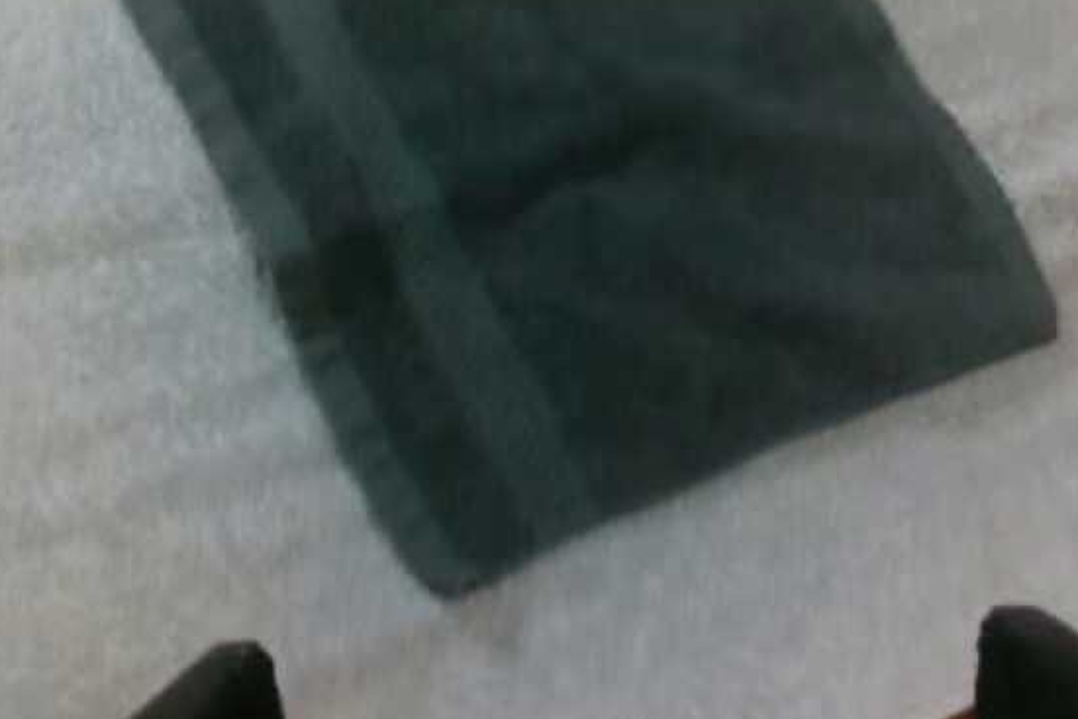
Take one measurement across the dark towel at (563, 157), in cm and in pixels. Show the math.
Physical size ~ 27.9 cm
Edge pixels: (275, 282), (885, 19)
Size in the image = sqrt((885 - 275)**2 + (282 - 19)**2) = 664 px
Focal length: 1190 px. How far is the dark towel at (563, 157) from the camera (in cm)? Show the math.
Distance = focal length * physical size / size in the image = 1190 * 27.9 / 664 = 50.0 cm
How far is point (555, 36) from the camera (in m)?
0.483
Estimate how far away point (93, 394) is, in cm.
41.1
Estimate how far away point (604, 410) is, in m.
0.441
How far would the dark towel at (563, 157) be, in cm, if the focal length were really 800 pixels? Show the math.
Distance = focal length * physical size / size in the image = 800 * 27.9 / 664 = 33.6 cm
